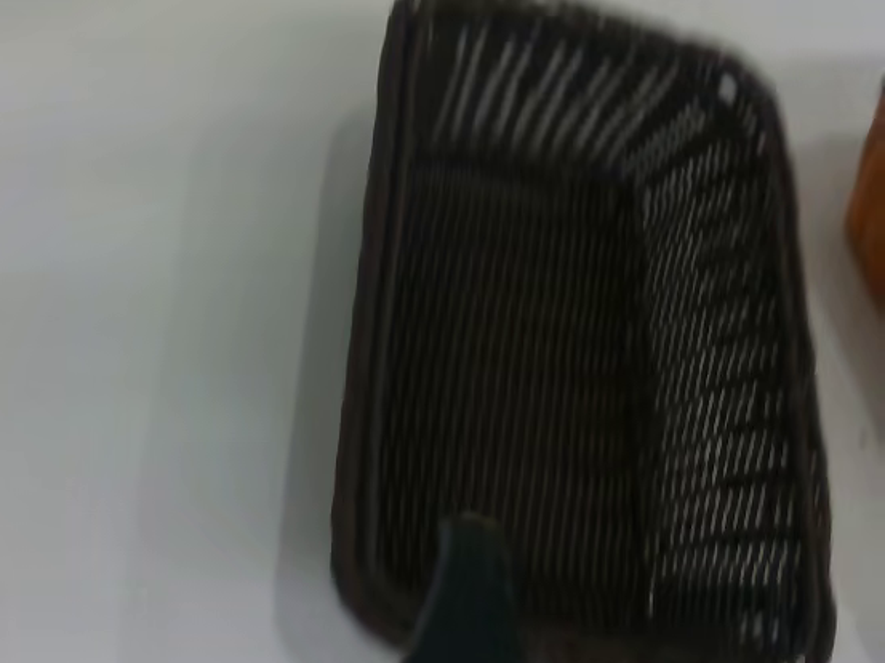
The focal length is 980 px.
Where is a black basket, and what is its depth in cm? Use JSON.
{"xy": [580, 365], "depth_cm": 49.3}
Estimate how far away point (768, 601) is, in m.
0.39
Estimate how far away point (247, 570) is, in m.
0.43
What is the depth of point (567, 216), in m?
0.53
